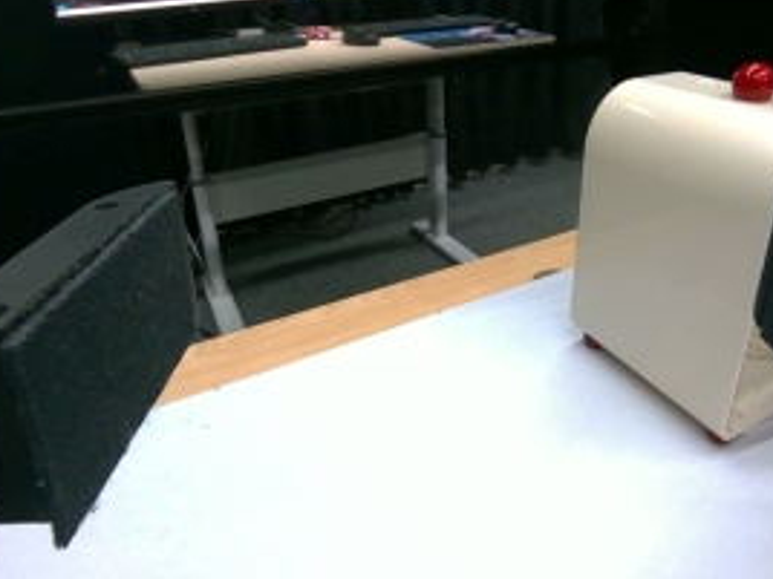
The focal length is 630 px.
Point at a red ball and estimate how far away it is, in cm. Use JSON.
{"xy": [757, 82], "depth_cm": 37.2}
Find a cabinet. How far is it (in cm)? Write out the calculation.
Location: (696, 231)
Edge pixels: (694, 416), (761, 106)
Size in pixels = sqrt((761 - 694)**2 + (416 - 106)**2) = 317 px
Actual size ~ 20.0 cm
Distance = focal length * actual size / size in pixels = 630 * 20.0 / 317 = 39.7 cm
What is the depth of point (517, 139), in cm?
270.8
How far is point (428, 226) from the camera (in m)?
2.227
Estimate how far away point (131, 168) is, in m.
1.902
